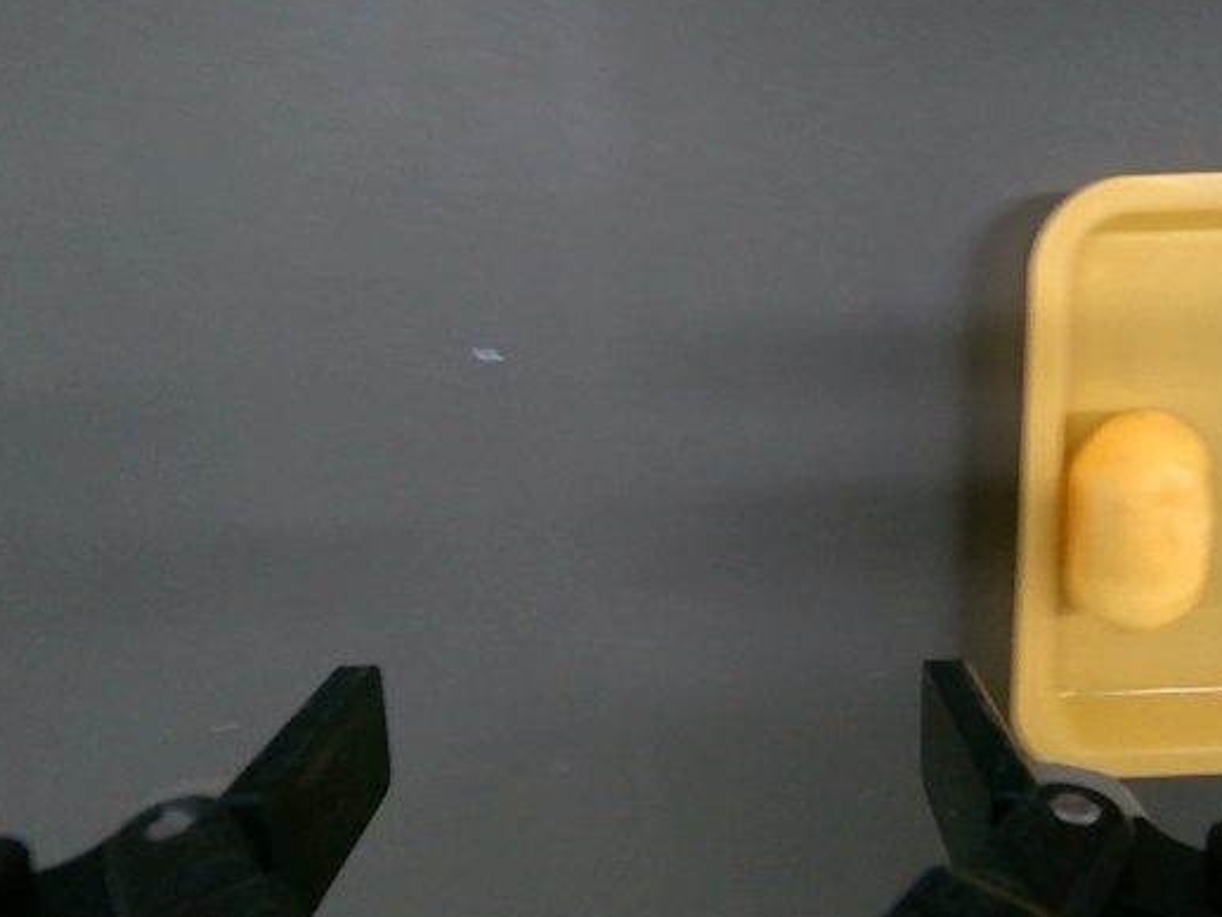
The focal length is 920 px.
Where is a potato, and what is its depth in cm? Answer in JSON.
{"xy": [1140, 514], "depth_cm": 34.9}
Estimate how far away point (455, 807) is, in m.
0.438
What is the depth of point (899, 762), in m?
0.433
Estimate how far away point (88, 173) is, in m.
0.372
